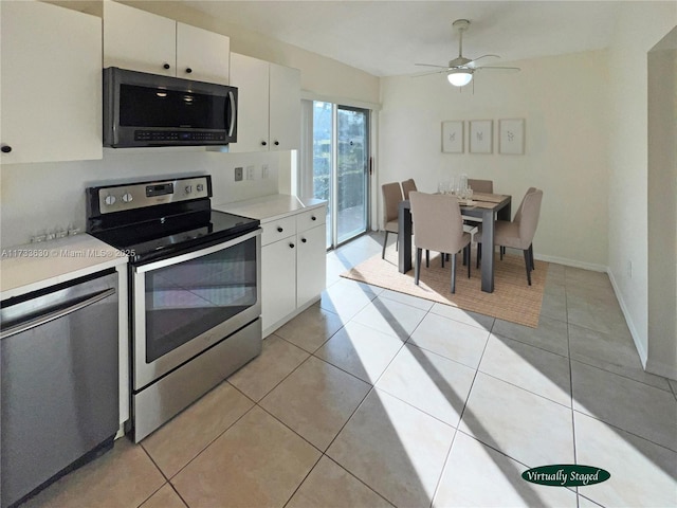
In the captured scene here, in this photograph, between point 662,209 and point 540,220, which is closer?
point 662,209

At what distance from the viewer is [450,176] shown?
196 inches

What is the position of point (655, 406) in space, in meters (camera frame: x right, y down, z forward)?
(1.68, 0.81, 1.91)

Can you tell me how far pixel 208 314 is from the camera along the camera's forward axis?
6.58 feet

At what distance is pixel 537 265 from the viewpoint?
4242 mm

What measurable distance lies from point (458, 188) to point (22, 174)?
11.7 ft

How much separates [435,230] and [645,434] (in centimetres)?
206

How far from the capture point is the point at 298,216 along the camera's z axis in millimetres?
2736

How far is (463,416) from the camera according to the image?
1.87 m

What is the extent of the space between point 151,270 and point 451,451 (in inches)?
63.6

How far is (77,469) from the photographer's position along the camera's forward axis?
5.08ft

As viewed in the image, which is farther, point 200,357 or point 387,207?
point 387,207

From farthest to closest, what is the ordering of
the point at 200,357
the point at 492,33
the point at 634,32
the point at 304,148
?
1. the point at 304,148
2. the point at 492,33
3. the point at 634,32
4. the point at 200,357

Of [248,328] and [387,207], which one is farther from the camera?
[387,207]

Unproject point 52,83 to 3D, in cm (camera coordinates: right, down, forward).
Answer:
(-125, -75, 158)

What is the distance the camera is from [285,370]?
2240 millimetres

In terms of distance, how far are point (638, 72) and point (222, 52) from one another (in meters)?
2.75

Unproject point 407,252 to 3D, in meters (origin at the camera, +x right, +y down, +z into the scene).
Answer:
(0.75, -0.02, 3.92)

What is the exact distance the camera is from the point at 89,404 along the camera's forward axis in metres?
1.50

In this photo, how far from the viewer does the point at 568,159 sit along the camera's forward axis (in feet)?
13.5

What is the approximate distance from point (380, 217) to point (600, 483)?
4.56 meters

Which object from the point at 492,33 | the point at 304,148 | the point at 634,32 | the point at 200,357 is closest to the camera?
the point at 200,357

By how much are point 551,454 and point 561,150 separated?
144 inches
